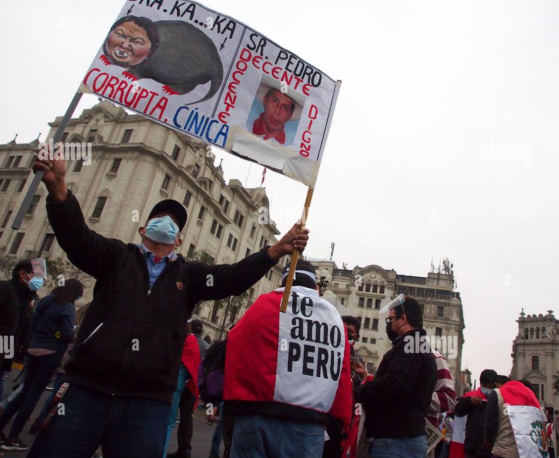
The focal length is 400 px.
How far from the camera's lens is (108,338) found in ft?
7.75

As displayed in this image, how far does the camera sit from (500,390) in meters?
4.95

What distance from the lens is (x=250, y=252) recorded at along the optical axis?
47.0 meters

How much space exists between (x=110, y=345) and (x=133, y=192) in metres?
33.1

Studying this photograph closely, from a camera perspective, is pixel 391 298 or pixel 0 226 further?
pixel 391 298

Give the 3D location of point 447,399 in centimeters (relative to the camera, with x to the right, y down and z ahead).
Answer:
(184, 187, 435)

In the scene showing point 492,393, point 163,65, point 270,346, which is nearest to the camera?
point 270,346

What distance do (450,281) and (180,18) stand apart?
61.0 m

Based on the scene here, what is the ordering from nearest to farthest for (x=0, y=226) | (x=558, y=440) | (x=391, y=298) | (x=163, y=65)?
1. (x=163, y=65)
2. (x=558, y=440)
3. (x=0, y=226)
4. (x=391, y=298)

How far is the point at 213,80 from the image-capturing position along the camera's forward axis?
3631 mm

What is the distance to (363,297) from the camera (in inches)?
2243

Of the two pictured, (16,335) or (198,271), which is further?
(16,335)

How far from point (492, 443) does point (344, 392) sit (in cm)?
295

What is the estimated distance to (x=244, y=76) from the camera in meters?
3.72

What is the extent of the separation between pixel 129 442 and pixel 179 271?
1070 millimetres

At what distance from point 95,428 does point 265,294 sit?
1.34 m

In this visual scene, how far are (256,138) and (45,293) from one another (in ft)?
110

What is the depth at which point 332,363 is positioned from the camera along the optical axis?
9.97 ft

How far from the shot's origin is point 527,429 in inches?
181

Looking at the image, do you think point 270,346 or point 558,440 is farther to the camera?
point 558,440

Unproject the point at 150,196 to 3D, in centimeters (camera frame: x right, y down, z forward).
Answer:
(-1072, -270, 3376)

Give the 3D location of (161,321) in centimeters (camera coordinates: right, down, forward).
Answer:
(-74, 58, 253)

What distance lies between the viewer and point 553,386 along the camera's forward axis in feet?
133
